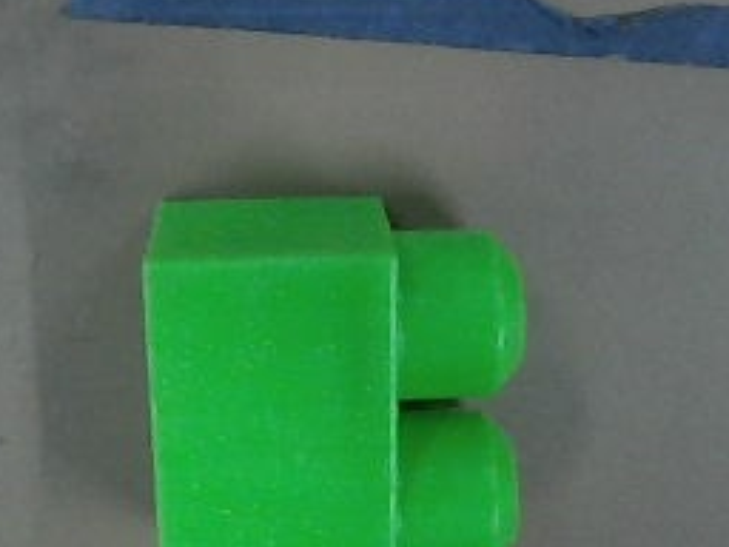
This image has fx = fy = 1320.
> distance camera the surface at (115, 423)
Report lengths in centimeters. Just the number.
23.3
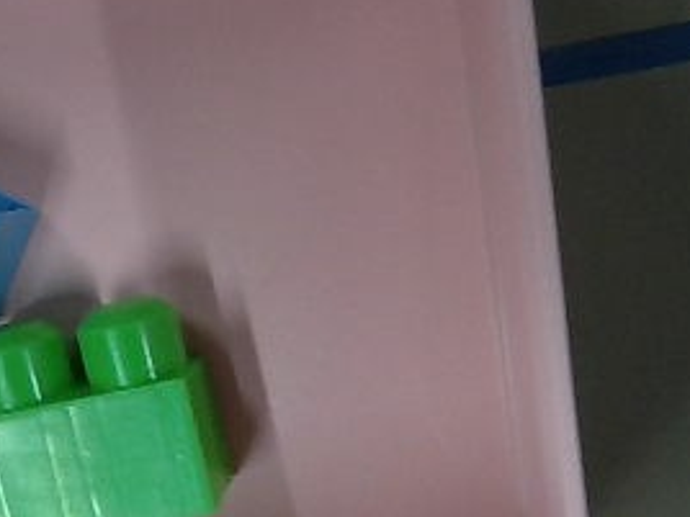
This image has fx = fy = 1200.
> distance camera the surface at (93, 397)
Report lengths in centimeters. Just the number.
30.5
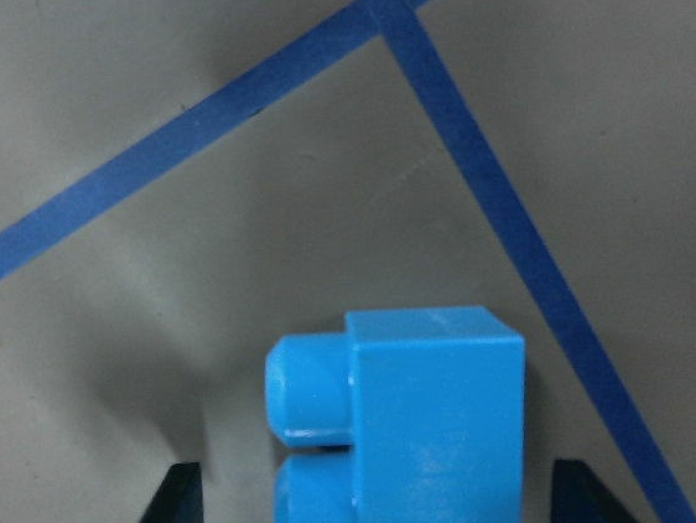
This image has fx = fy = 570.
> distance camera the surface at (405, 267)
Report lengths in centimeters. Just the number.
15.6
